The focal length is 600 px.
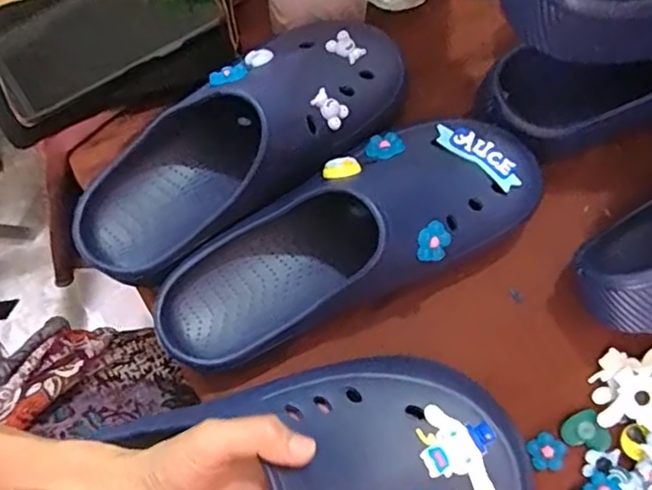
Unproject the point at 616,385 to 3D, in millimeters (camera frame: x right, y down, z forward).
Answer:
(199, 96, 407)

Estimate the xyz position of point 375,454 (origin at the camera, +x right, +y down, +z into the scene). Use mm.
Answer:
(28, 120, 338)

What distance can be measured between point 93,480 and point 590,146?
0.42 meters

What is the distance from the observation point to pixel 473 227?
39.3 cm

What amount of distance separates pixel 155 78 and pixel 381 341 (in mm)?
259

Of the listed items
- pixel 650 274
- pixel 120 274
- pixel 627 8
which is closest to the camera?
pixel 627 8

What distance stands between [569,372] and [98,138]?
0.39 meters

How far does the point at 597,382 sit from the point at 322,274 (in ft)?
0.68

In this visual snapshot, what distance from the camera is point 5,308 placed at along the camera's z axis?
0.60 metres

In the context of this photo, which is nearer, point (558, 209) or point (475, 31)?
point (558, 209)

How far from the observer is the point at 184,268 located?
1.297ft

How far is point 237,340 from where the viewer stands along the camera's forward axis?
0.40m

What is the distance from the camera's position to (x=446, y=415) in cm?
34.6

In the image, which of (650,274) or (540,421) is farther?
(540,421)

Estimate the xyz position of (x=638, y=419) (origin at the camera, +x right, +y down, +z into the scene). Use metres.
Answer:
(0.211, 0.117, 0.399)

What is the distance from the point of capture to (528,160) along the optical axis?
1.350 ft

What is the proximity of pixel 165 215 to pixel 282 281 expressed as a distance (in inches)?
3.76

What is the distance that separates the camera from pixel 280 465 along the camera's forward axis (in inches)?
11.65

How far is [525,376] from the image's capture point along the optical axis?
43.2 cm

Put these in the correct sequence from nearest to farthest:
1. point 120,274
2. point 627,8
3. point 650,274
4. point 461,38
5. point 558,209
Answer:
1. point 627,8
2. point 650,274
3. point 120,274
4. point 558,209
5. point 461,38

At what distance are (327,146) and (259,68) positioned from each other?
0.239ft

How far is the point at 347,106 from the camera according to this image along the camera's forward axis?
0.41 metres
